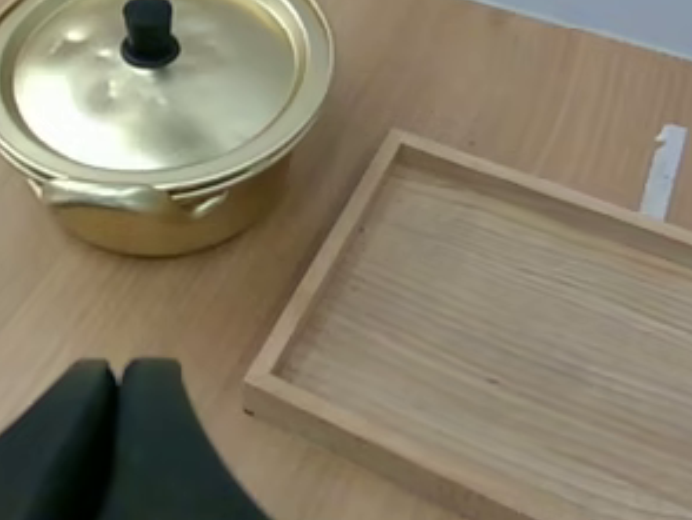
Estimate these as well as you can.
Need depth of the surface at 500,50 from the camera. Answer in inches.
about 21.1 inches
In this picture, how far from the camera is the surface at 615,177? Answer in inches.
about 19.0 inches
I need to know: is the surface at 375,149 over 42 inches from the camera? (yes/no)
no
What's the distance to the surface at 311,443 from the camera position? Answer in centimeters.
about 38.6 centimeters
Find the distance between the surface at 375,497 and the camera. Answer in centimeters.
about 37.5 centimeters
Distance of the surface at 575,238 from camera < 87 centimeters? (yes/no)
yes
